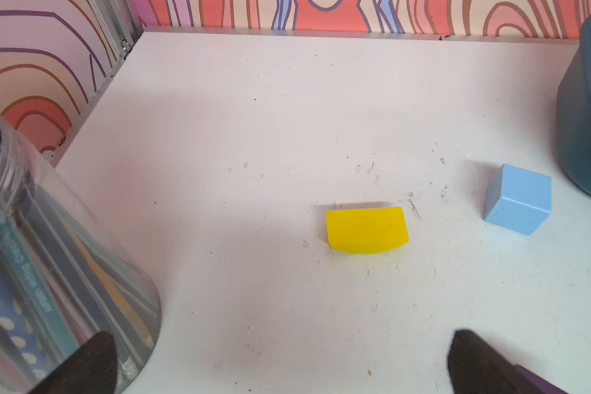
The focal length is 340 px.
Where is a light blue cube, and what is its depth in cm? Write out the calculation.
Pixel: (520, 189)
Opposite edges: (511, 229), (528, 171)
Apparent size = √((528 - 511)² + (229 - 171)²) = 60 px
True size ≈ 3.9 cm
Distance from the camera = focal length · true size / apparent size = 340 · 3.9 / 60 = 22.1 cm
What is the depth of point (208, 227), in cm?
25.8
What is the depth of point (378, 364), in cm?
19.8
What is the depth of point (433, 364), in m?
0.196
